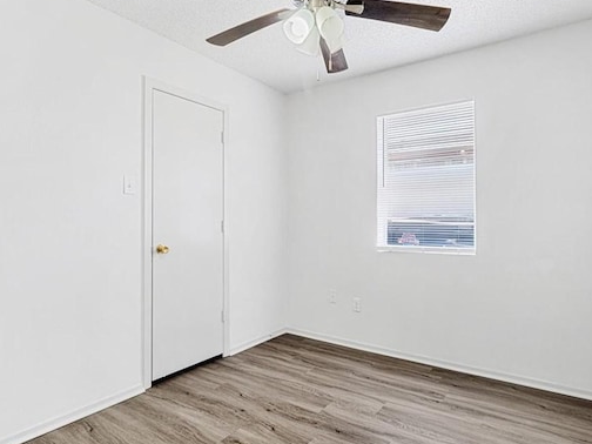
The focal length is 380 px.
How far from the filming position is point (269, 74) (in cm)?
357

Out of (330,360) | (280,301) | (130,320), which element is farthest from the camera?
(280,301)

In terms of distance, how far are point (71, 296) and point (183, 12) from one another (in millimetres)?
1912

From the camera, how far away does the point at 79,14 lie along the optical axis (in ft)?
8.04

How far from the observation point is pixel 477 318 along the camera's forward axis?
282 centimetres

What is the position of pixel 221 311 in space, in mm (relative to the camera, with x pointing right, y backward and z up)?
(-637, -3335, -783)

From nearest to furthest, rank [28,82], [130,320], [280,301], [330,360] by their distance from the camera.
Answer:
[28,82] < [130,320] < [330,360] < [280,301]

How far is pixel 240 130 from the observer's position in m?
3.56

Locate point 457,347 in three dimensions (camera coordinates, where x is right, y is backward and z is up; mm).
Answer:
(1296, -2917, -1003)

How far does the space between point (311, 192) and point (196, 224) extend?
1.24 metres

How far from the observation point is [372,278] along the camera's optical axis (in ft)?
11.2

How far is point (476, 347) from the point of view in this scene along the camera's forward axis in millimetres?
2826

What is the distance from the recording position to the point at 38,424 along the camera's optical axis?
7.24 feet

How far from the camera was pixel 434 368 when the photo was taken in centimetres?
298

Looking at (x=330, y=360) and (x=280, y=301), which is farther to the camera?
(x=280, y=301)

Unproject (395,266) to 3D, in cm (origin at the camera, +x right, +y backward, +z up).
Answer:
(88, -327, -39)

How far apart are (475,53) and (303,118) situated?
5.56ft

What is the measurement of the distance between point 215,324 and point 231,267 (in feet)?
1.68

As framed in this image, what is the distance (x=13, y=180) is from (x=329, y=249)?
2.45 metres

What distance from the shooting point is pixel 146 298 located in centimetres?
277

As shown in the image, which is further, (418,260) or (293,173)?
(293,173)

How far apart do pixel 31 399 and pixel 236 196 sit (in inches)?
79.4

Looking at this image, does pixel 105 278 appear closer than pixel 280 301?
Yes
